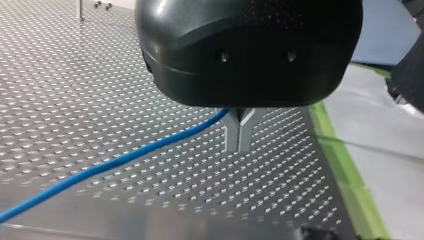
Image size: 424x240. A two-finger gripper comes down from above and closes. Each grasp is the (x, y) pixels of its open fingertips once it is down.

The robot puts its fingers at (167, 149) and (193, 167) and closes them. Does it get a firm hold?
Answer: No

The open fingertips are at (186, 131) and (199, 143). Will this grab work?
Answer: No

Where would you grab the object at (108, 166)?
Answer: [[130, 150], [142, 165]]

